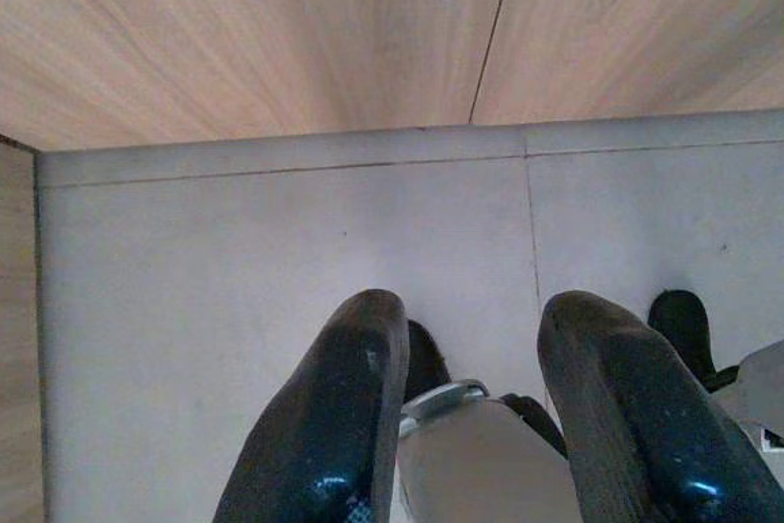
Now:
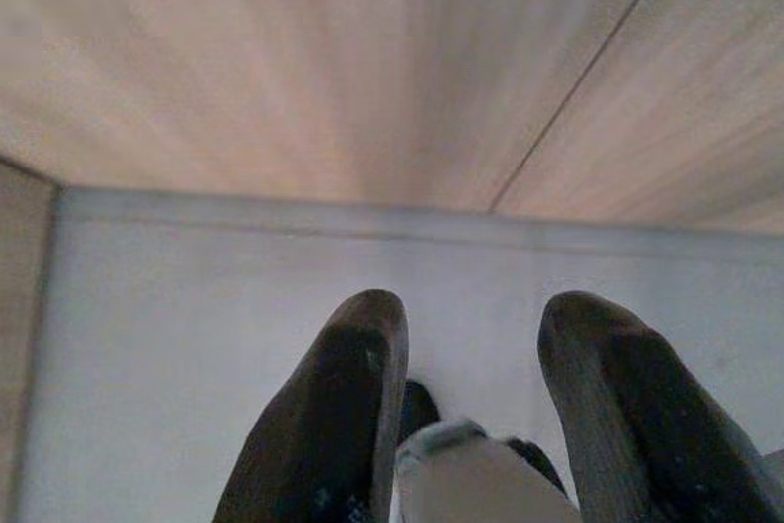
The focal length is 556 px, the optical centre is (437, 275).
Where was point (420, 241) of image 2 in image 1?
[403, 165]
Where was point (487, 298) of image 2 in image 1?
[477, 213]
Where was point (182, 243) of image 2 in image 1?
[169, 199]
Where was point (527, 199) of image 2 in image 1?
[501, 99]
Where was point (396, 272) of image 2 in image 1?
[383, 199]
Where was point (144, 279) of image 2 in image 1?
[138, 238]
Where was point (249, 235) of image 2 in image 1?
[233, 182]
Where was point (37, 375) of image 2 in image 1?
[50, 345]
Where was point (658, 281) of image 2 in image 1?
[647, 175]
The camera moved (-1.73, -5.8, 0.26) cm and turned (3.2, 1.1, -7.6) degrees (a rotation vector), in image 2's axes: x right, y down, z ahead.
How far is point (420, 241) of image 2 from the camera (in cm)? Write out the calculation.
In image 1: (403, 165)
Lens distortion: small
Without the rotation = (403, 165) rotated by (-3.2, -1.1, 7.6) degrees = (405, 193)
Parallax in y = 193 − 241 = -48 px
Pixels from centre = 193 − 275 = -82 px
Depth = (focal length × move down − pixels from centre × move ahead) ÷ parallax = (556 × (-5.8) − (-82) × 0.26) ÷ (-48) = (-3224.8 − (-21.32)) ÷ (-48) = -3203.48 ÷ (-48) = 66.7 cm
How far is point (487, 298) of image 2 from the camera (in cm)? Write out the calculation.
In image 1: (477, 213)
Lens distortion: small
Without the rotation = (477, 213) rotated by (-3.2, -1.1, 7.6) degrees = (472, 249)
Parallax in y = 249 − 298 = -49 px
Pixels from centre = 249 − 275 = -26 px
Depth = (focal length × move down − pixels from centre × move ahead) ÷ parallax = (556 × (-5.8) − (-26) × 0.26) ÷ (-49) = (-3224.8 − (-6.76)) ÷ (-49) = -3218.04 ÷ (-49) = 65.7 cm
